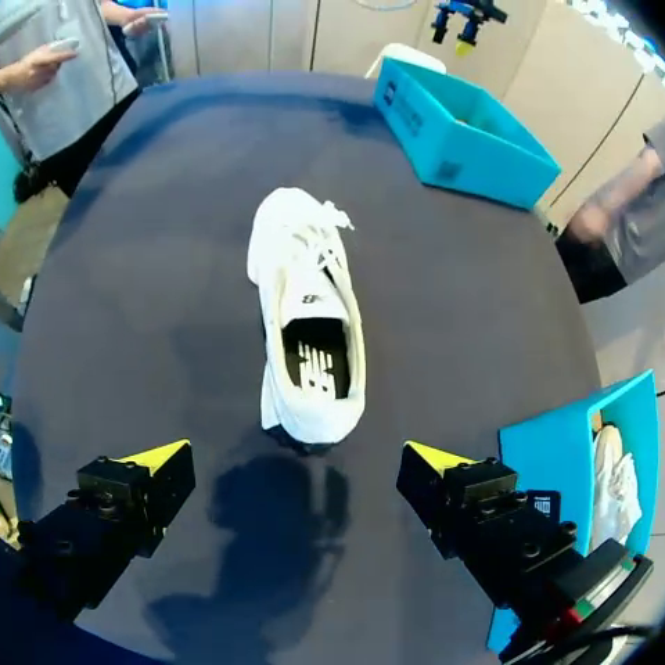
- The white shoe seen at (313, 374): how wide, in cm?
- 7.5 cm.
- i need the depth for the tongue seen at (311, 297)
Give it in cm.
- 22.1 cm.
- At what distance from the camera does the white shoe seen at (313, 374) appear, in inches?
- 10.3 in.
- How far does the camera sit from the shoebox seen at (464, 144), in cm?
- 32.6 cm.
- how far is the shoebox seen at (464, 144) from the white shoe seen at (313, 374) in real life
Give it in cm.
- 42.4 cm.
